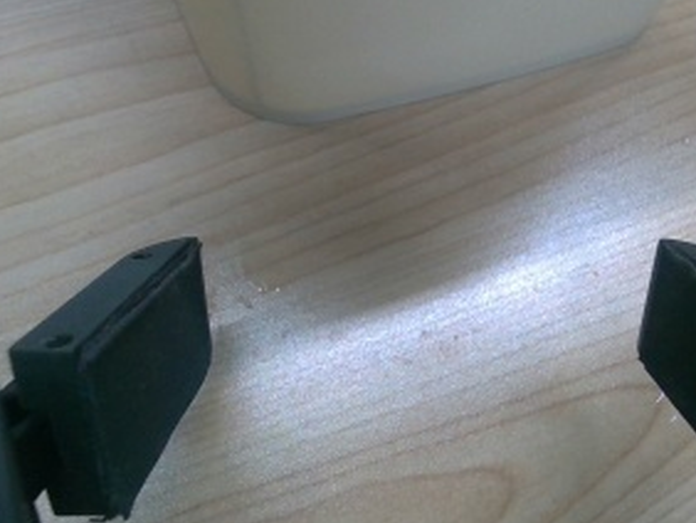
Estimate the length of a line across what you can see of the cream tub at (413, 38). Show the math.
Actual span ≈ 11.7 cm
Opposite edges: (198, 50), (605, 50)
Span in pixels = 605 - 198 = 407 px
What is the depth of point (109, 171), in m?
0.130
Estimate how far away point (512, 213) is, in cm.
13.8
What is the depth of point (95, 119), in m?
0.136
